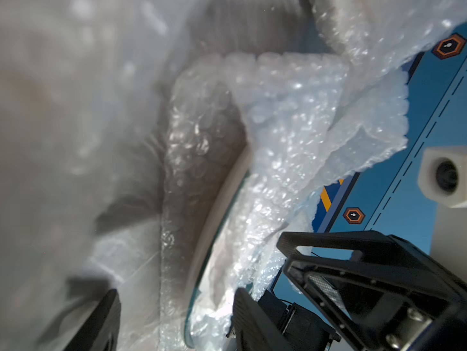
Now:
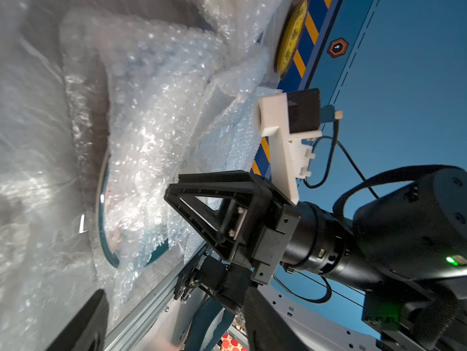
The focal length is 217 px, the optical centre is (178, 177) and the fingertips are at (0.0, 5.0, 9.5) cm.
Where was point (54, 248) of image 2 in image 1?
[125, 330]
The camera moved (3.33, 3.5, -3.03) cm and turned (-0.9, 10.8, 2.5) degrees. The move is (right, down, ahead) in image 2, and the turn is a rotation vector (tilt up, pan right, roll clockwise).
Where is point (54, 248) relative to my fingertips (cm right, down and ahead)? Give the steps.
Match in image 1: (125, 330)
Lens distortion: small
With the camera's turn undone = (125, 330) rotated by (0.9, -10.8, -2.5) degrees = (87, 338)
Disparity in y = 338 − 248 = 90 px
Pixels from centre = 338 − 177 = 161 px
Depth = (focal length × move down − pixels from centre × move ahead) ÷ disparity = (217 × 3.5 − 161 × (-3.03)) ÷ 90 = (759.5 − (-487.83)) ÷ 90 = 1247.33 ÷ 90 = 13.9 cm
Right of the camera ≈ -7.9 cm
Down from the camera ≈ 4.3 cm
Offset = (right, down, depth) − fingertips = (-7.9, 4.3, 13.9) − (0.0, 5.0, 9.5) = (-7.9, -0.7, 4.4) cm
Between the fingers? no
